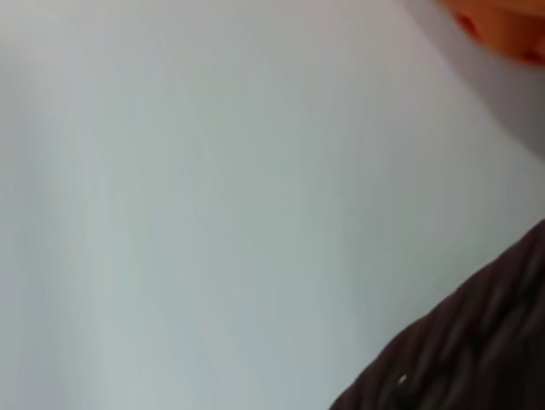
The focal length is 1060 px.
The camera is separated from point (x=319, y=232) by 298 mm.
The Euclidean distance from point (x=44, y=267) to point (x=100, y=377) measures 35 mm.
Point (x=79, y=349) appears at a camera distance of 288 mm.
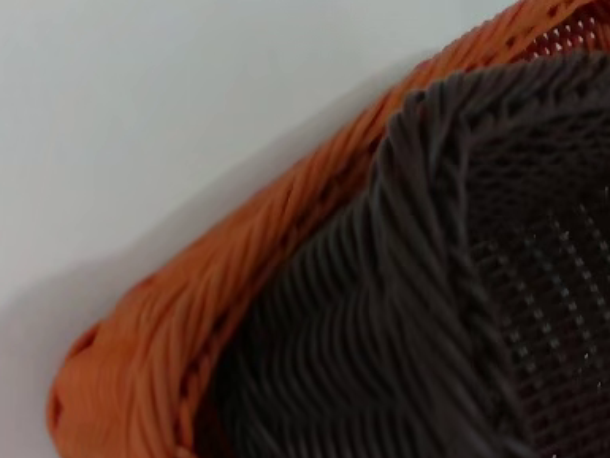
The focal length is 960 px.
The camera is separated from point (x=51, y=389) by 286 mm.
The Euclidean distance from the orange basket at (x=260, y=273) to point (x=119, y=78) measures 103 mm.
Point (x=203, y=262) appears at a camera distance of 249 mm.
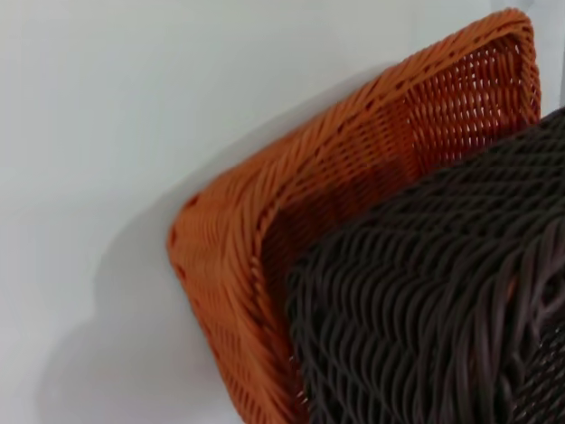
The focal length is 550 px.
The camera is separated from the orange basket at (x=352, y=165) by 381 mm.
The Euclidean distance from the orange basket at (x=352, y=165) to point (x=355, y=170) measures 5 mm.
Point (x=135, y=102) appears at a camera distance of 265 mm.
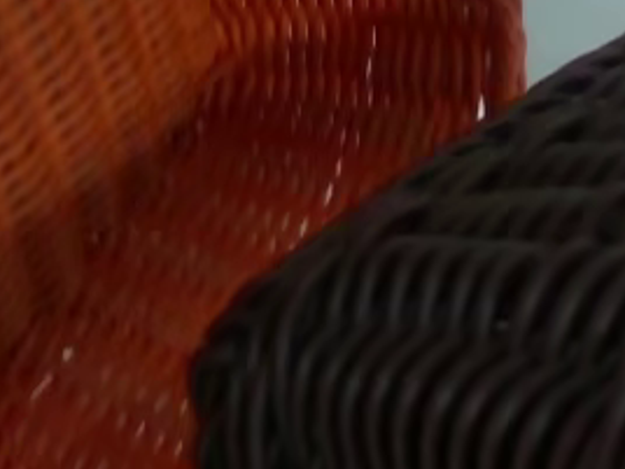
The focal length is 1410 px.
The camera is separated from the orange basket at (x=1, y=241) by 326 mm.
The Euclidean distance from the orange basket at (x=1, y=241) to point (x=71, y=409) measures 46 mm.
Point (x=29, y=458) appears at a camera distance of 331 mm.
